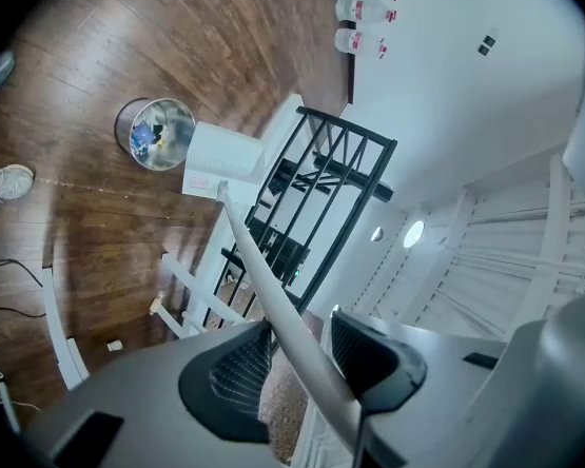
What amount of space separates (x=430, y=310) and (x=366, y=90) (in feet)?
12.177

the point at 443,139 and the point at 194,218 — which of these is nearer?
the point at 194,218

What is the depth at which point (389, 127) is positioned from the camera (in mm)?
2035

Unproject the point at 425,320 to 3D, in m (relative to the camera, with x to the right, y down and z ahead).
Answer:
(2.287, 1.540, 2.037)

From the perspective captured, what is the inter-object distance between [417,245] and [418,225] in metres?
0.645

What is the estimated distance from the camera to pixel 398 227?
15.369 feet

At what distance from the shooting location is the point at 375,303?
4.069 metres

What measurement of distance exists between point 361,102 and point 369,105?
0.144 metres

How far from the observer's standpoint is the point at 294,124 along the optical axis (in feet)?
4.035

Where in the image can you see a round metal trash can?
(156, 132)

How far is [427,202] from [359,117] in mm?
2714

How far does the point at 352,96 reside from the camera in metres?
1.896

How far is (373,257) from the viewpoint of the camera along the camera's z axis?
4.938 meters

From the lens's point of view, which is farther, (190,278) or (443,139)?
(443,139)

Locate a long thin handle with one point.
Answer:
(252,262)

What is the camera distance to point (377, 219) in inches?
192.58

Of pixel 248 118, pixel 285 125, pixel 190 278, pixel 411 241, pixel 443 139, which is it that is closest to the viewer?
pixel 190 278

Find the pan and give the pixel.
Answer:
[218,161]

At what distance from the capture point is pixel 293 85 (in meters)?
1.024

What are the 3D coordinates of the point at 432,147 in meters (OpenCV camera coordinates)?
(2.175, -1.390, 1.780)
